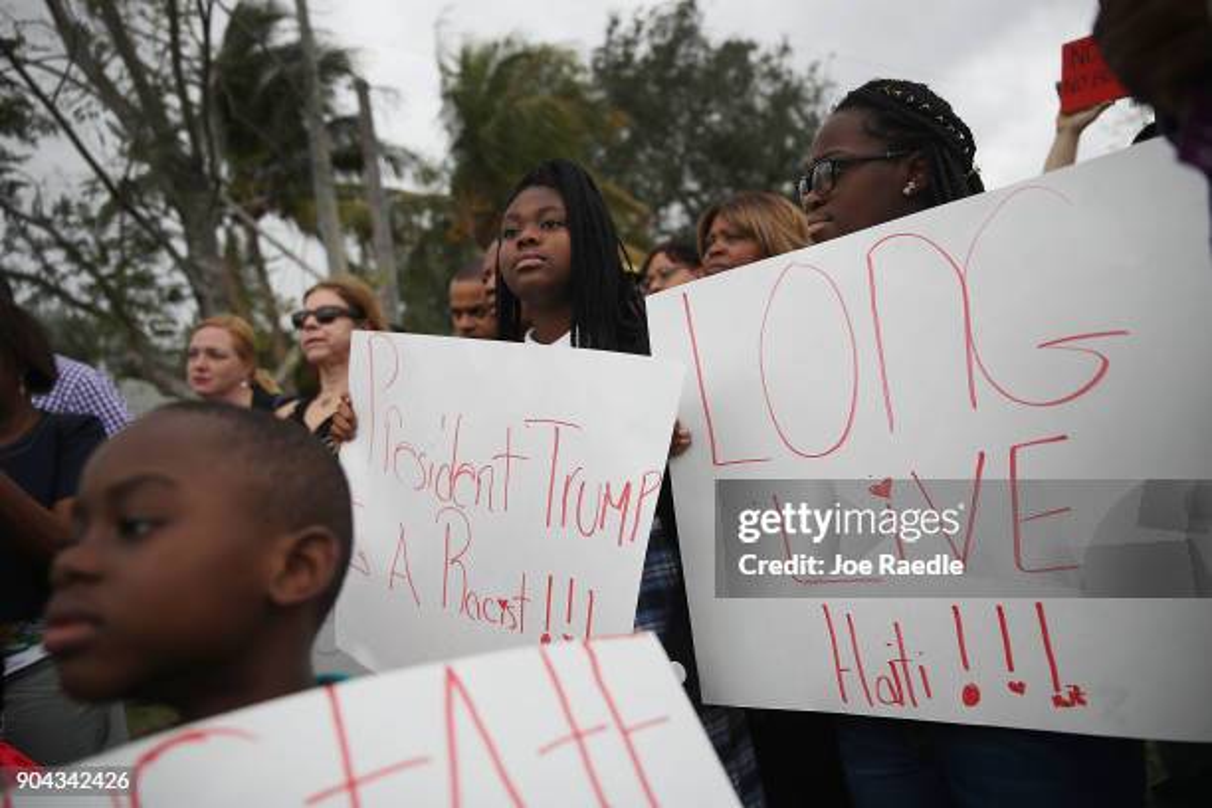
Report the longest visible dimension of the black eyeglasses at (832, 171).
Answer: approximately 0.5 feet
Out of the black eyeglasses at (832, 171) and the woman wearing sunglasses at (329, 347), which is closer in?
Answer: the black eyeglasses
